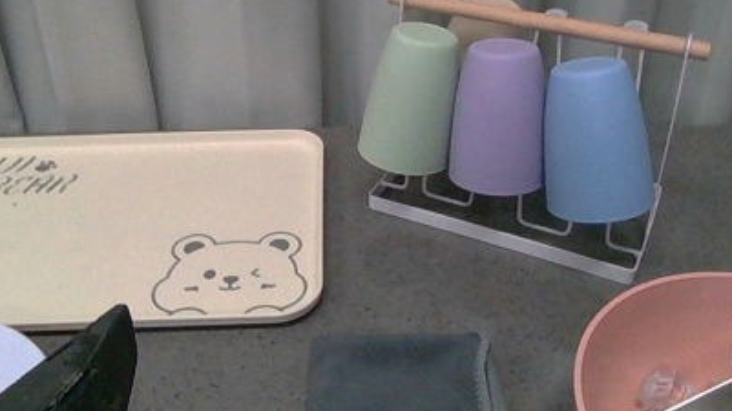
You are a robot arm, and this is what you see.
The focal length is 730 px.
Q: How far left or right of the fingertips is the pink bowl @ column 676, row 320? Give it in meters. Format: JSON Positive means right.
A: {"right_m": 0.174}
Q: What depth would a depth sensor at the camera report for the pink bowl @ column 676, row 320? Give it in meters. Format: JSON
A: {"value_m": 0.422}
